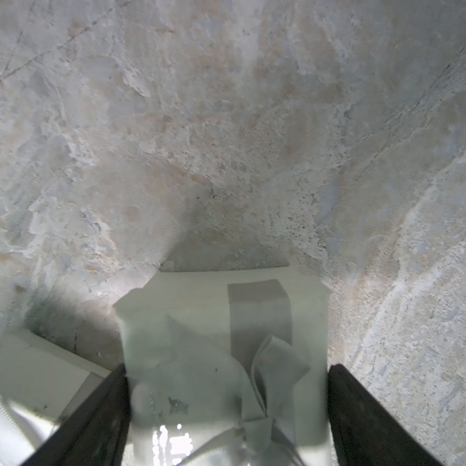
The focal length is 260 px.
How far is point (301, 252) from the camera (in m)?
0.140
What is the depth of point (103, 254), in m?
0.137
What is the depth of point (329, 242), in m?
0.139
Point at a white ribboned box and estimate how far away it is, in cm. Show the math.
Pixel: (200, 322)
Endpoints: (126, 369), (327, 366)
Span in pixels = √((327 − 126)² + (369 − 366)²) = 201 px
Real span ≈ 6.6 cm
Depth = focal length × real span ÷ span in pixels = 260 × 6.6 ÷ 201 = 8.5 cm
